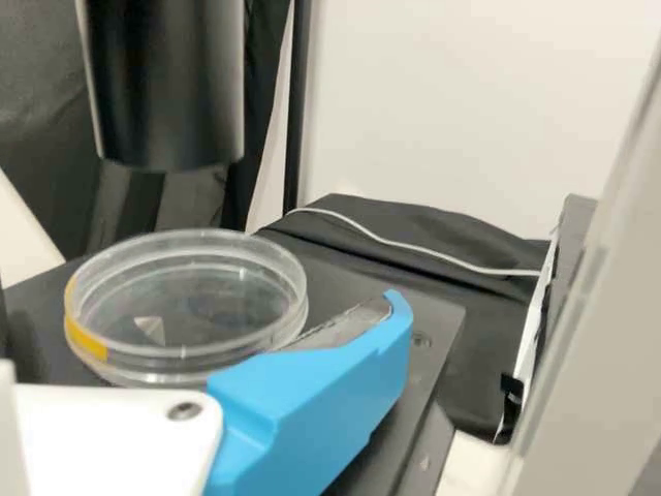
How far does the surface at <333, 96> lie from the point of view of this shot? Give it in metres. Leave out the unit.
=> 0.977
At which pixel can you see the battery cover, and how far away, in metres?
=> not in this picture
